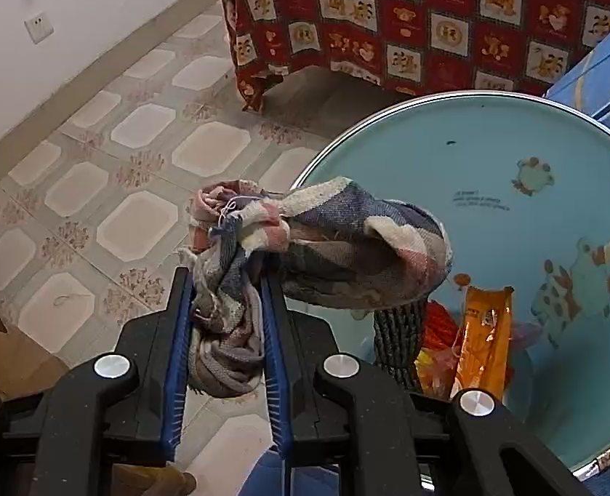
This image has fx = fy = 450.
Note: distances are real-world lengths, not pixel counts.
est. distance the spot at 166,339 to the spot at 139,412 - 1.9 centimeters
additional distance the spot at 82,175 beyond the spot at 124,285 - 24.7 centimeters
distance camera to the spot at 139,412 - 7.0 centimeters
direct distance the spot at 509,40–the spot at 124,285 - 94.3 centimeters
